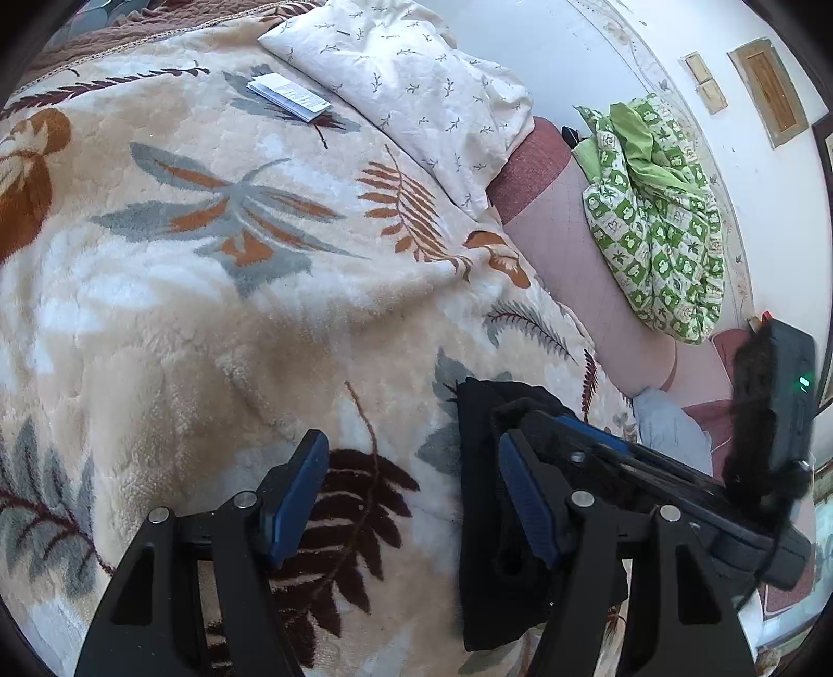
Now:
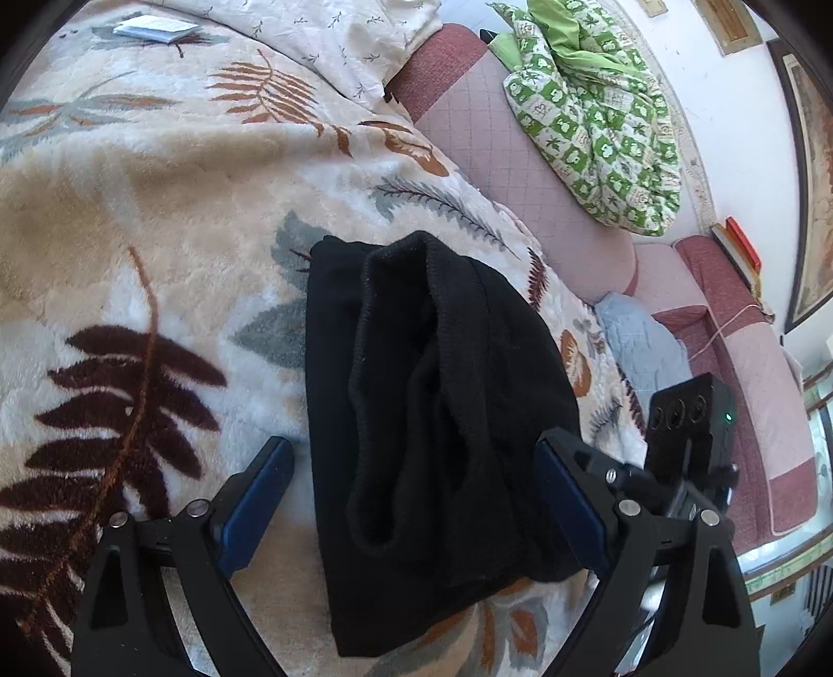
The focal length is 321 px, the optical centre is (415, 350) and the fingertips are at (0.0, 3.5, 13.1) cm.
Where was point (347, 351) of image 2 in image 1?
[491, 470]
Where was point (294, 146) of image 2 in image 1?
[440, 284]
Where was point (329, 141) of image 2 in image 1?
[460, 275]
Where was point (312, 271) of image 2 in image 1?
[459, 403]
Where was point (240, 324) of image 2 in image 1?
[420, 444]
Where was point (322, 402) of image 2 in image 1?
[473, 500]
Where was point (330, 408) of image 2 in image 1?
[479, 504]
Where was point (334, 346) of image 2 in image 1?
[480, 466]
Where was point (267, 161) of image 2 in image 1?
[423, 299]
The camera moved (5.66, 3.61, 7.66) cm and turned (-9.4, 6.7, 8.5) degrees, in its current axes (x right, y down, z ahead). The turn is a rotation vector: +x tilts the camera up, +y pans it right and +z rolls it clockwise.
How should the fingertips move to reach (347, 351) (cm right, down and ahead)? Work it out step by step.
In image 1: (491, 470)
Lens distortion: too large to triangulate
Estimated depth ~ 12.1 cm
Right of the camera = (x - centre x) * depth / focal length = (347 - 415) * 12.1 / 321 = -2.6 cm
Down from the camera = (y - centre y) * depth / focal length = (351 - 350) * 12.1 / 321 = 0.0 cm
Offset = (right, down, depth) - fingertips = (-2.6, 0.0, 12.1) - (0.0, 3.5, 13.1) = (-2.6, -3.5, -1.0) cm
Is that point where the fingertips would close? no
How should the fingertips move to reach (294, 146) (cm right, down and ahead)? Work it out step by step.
In image 1: (440, 284)
Lens distortion: too large to triangulate
Estimated depth ~ 16.1 cm
Right of the camera ~ -7.5 cm
Down from the camera ~ -12.8 cm
Offset = (right, down, depth) - fingertips = (-7.5, -12.8, 16.1) - (0.0, 3.5, 13.1) = (-7.5, -16.3, 3.0) cm
Is that point where the fingertips would close? no
